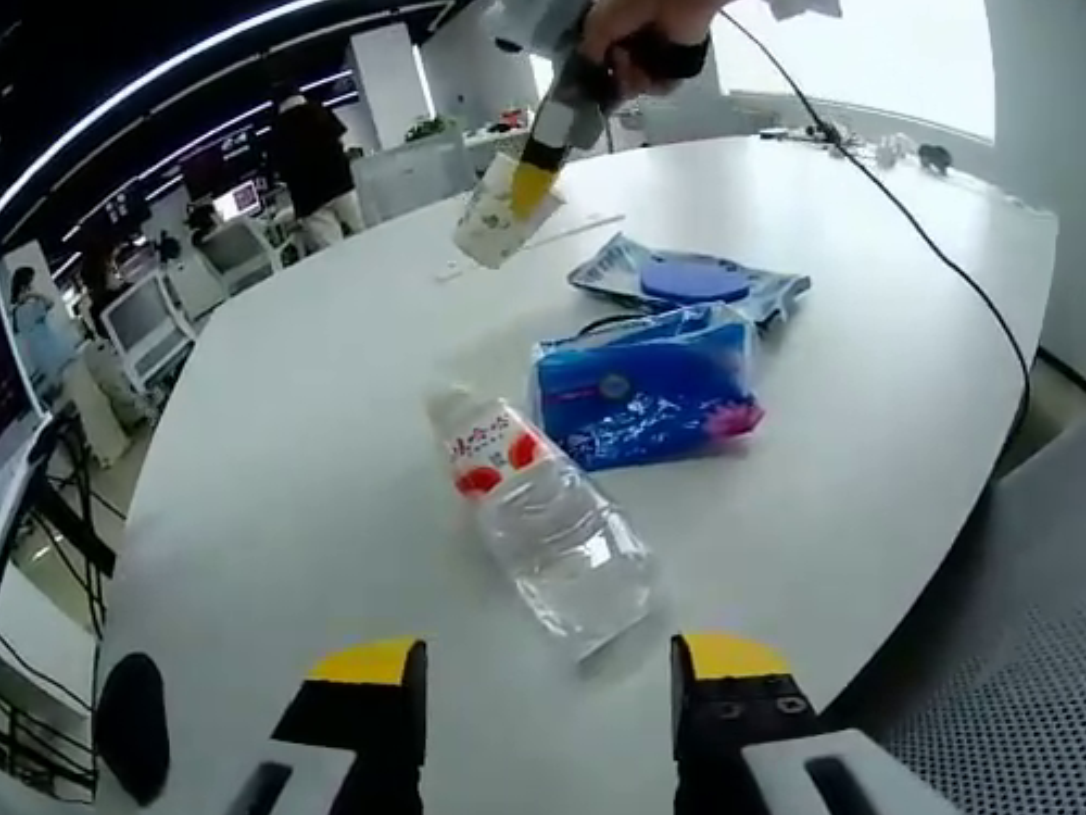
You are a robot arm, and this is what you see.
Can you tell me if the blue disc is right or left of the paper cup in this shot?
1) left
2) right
2
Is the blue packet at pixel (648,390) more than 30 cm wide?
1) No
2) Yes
1
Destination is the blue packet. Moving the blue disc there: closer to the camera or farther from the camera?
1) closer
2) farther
1
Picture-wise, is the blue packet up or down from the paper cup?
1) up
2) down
2
